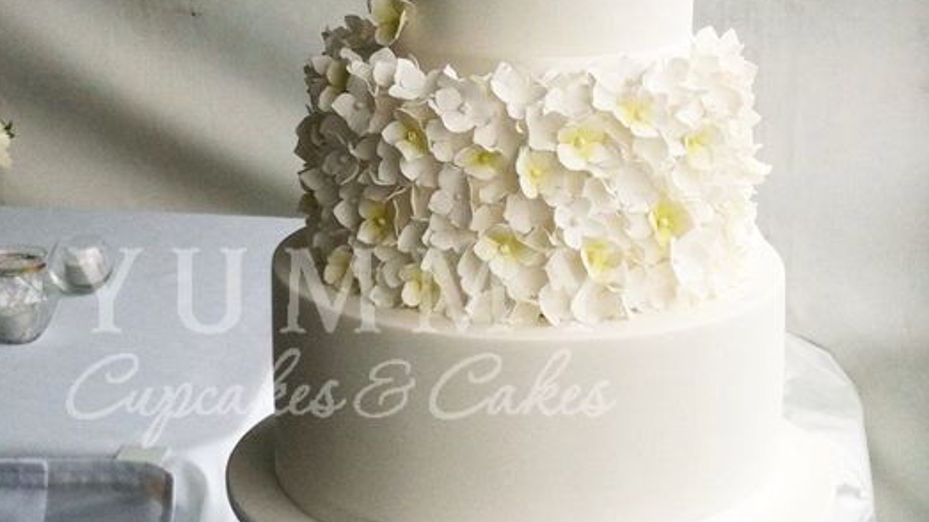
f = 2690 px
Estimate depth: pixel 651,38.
Its depth is about 135.4 centimetres.
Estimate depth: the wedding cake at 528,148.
Its depth is about 128.4 centimetres.
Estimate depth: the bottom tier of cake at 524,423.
Its depth is about 130.4 centimetres.
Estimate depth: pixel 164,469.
Its depth is about 171.7 centimetres.
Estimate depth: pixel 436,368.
Its depth is about 131.7 centimetres.
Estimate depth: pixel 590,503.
Its depth is about 131.8 centimetres.
